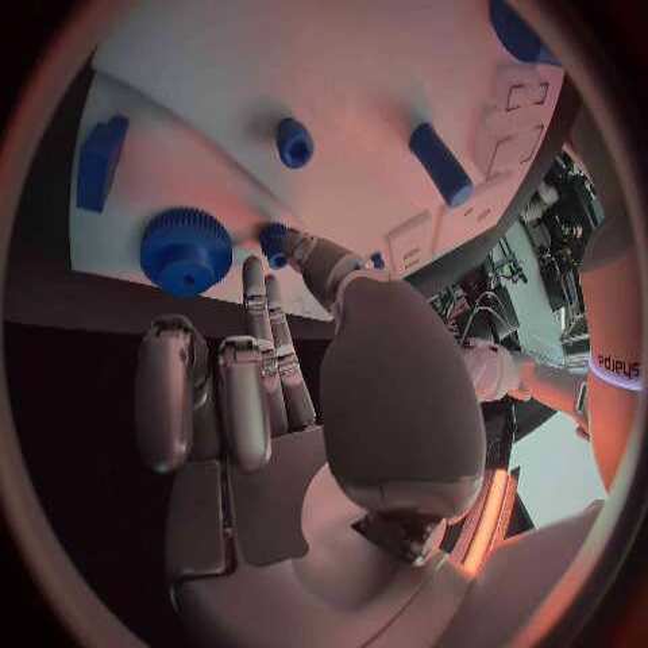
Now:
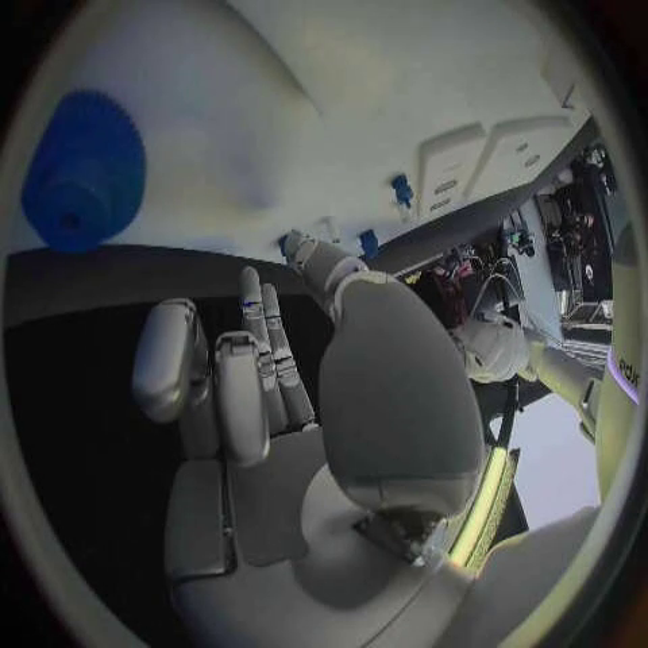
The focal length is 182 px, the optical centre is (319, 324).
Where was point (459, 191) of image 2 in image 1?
[426, 251]
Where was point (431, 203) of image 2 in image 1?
[403, 264]
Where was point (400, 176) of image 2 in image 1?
[375, 252]
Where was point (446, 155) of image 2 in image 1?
[405, 236]
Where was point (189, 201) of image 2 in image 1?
[241, 275]
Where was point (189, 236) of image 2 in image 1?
[234, 295]
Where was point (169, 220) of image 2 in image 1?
[225, 284]
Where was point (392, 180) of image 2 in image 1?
[370, 256]
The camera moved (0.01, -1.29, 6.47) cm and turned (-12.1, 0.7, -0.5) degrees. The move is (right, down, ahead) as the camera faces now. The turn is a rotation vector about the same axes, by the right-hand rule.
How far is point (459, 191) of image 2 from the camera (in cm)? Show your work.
Match in image 1: (426, 251)
Lens distortion: too large to triangulate
Depth by eye ≈ 13.9 cm
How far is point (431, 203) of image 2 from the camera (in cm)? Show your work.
Match in image 1: (403, 264)
Lens distortion: too large to triangulate
Depth by eye ≈ 15.4 cm
